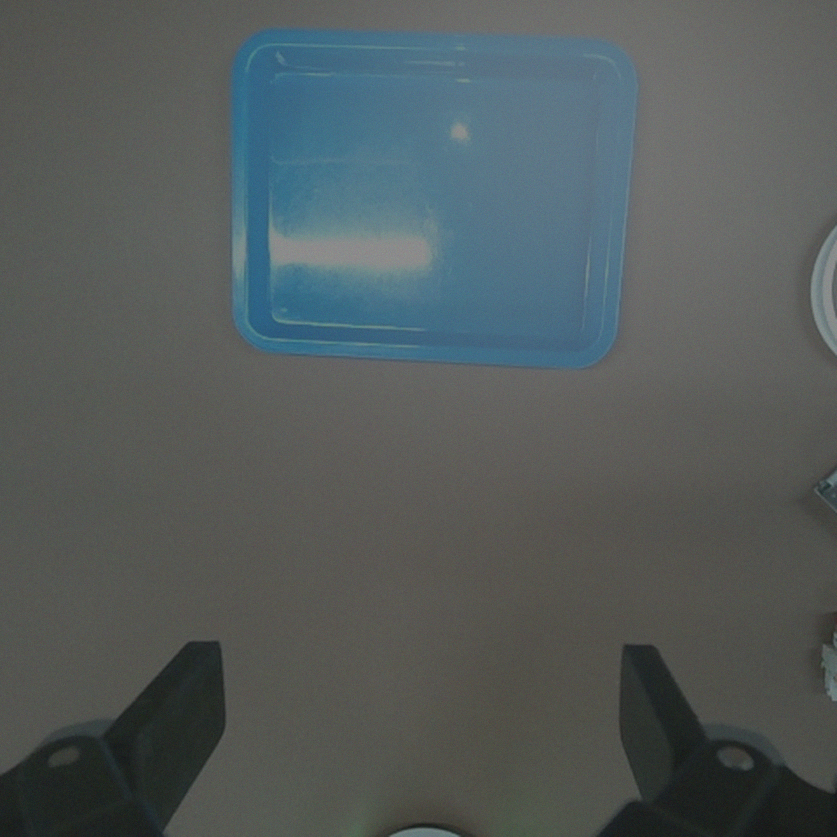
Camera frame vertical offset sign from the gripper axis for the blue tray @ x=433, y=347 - up
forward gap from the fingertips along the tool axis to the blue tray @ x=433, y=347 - 43.3 centimeters
